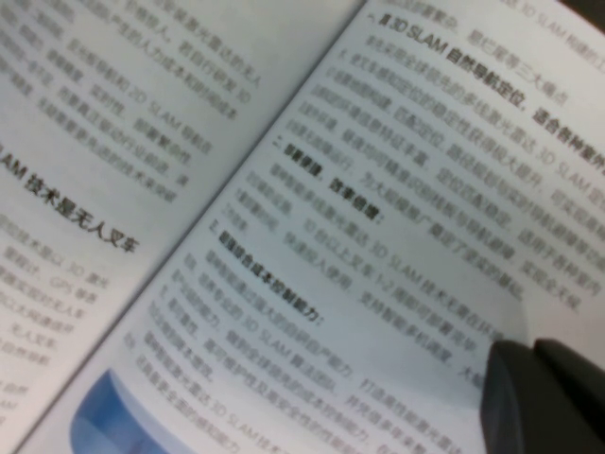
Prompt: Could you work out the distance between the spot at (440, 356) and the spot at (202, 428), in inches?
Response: 2.2

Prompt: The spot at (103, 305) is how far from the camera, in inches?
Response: 5.6

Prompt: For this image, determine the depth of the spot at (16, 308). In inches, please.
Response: 5.4

